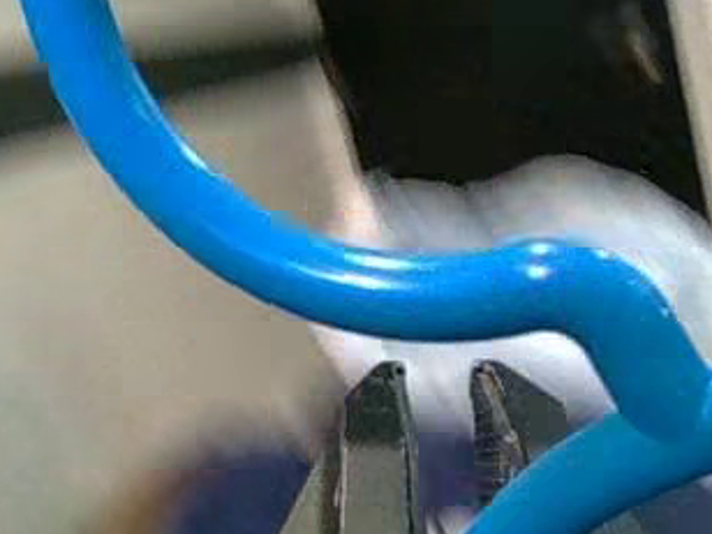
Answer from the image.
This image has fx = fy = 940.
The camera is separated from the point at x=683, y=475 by 7 centimeters.
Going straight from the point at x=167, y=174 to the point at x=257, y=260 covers 1 centimeter.
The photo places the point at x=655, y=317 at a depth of 7 centimeters.
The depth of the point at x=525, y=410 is 10 centimeters.
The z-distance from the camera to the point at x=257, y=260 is 7 centimeters.
